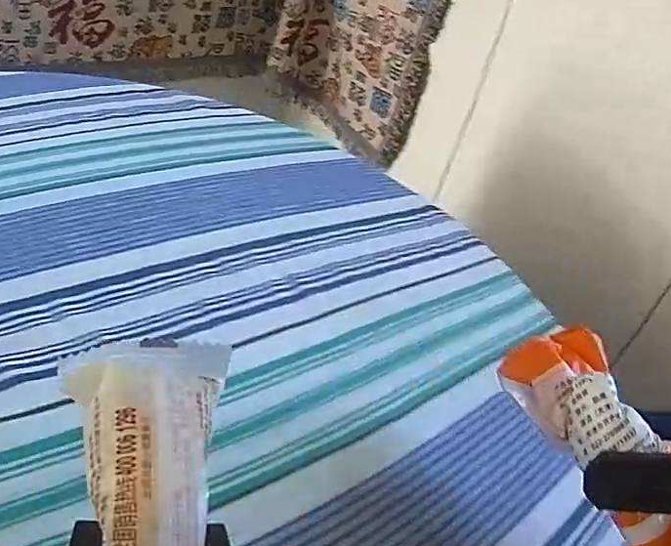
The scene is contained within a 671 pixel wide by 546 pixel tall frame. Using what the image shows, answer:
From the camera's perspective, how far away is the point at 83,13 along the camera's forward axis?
0.882m

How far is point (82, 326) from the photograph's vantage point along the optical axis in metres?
0.224

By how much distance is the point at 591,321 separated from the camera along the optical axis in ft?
2.634

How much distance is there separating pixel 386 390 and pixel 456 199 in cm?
76.5

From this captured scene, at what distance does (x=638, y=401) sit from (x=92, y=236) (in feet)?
2.427

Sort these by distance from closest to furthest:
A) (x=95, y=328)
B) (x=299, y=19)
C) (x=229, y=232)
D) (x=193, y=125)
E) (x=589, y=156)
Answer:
(x=95, y=328), (x=229, y=232), (x=193, y=125), (x=589, y=156), (x=299, y=19)

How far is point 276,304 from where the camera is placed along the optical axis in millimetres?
277

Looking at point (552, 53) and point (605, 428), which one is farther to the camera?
point (552, 53)

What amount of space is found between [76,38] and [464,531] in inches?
38.47

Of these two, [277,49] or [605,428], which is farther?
[277,49]

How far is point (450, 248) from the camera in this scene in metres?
0.383

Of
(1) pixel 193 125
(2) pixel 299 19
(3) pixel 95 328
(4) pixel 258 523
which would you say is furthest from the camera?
(2) pixel 299 19

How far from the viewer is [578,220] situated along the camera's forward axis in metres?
0.802

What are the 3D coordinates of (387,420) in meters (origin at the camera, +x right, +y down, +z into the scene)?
(0.023, 0.059, 0.245)

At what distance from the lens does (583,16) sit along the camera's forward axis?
0.724 m

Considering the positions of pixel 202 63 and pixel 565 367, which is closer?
pixel 565 367

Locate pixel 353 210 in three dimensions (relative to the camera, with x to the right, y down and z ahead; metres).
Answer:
(0.012, -0.039, 0.377)

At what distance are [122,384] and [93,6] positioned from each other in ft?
3.164

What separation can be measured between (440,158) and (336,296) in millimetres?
752

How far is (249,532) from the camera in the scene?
18.1 centimetres

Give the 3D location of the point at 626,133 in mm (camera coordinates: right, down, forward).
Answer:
(396, -193, 716)

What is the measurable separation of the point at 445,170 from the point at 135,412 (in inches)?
36.70

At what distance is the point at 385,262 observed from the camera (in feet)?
1.122
